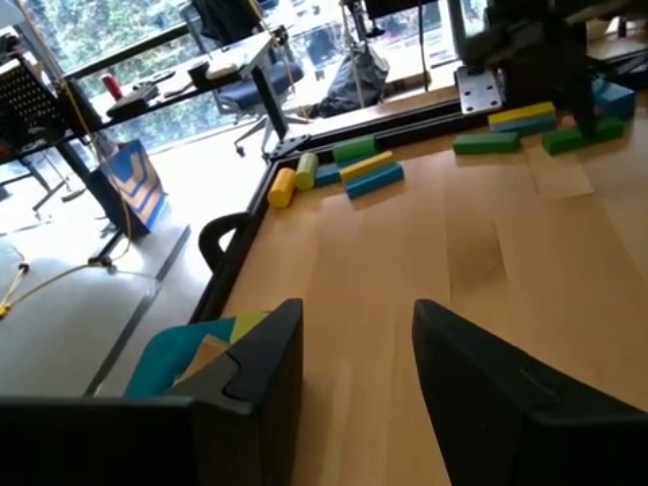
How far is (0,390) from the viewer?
1988mm

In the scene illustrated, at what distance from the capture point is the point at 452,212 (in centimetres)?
47.6

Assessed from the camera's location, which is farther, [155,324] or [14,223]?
[14,223]

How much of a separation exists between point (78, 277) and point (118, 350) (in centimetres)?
93.9

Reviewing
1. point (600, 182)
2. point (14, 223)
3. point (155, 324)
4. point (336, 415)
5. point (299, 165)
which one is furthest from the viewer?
point (14, 223)

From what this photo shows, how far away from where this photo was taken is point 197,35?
3092mm

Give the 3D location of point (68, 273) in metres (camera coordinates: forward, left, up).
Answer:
(2.732, 1.647, -0.195)

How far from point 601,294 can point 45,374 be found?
2.311 m

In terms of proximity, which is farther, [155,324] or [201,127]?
[201,127]

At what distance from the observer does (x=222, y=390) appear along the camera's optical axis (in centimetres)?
6.1

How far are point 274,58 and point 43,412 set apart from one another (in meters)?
3.182

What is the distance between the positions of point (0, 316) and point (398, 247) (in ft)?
9.792

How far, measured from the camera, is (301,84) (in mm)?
3298

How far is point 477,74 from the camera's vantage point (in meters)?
0.679

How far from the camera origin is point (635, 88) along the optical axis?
1.748ft

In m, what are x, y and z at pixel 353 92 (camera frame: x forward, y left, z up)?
(2.942, -0.191, 1.008)

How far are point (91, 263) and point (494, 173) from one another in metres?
2.788

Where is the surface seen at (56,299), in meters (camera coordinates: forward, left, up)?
(2.514, 1.591, -0.332)

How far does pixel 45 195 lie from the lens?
148.04 inches

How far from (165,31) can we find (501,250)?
350.8 centimetres

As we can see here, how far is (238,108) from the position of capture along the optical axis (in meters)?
2.924

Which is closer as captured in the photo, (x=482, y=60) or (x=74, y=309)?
(x=482, y=60)

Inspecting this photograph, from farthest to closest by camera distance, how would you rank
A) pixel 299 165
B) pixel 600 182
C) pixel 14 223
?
1. pixel 14 223
2. pixel 299 165
3. pixel 600 182
